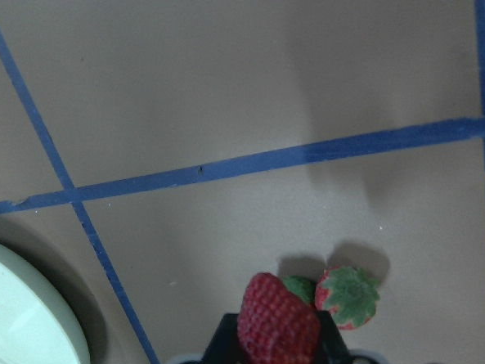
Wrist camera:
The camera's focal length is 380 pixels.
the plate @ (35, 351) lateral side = left
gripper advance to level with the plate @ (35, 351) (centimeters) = 17.2
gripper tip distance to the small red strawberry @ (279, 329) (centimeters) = 3.6
